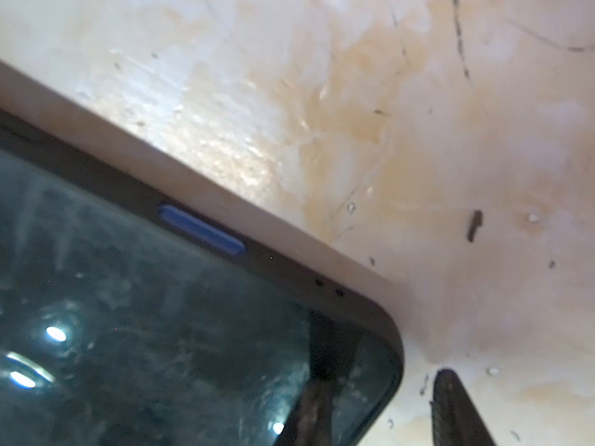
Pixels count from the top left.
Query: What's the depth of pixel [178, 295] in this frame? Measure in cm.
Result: 9.6 centimeters
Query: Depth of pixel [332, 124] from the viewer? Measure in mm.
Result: 84 millimeters
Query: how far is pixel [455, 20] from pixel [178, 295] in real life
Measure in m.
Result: 0.075 meters
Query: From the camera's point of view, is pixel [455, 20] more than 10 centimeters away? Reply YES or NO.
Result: NO
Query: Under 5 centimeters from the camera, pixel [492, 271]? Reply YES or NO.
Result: NO
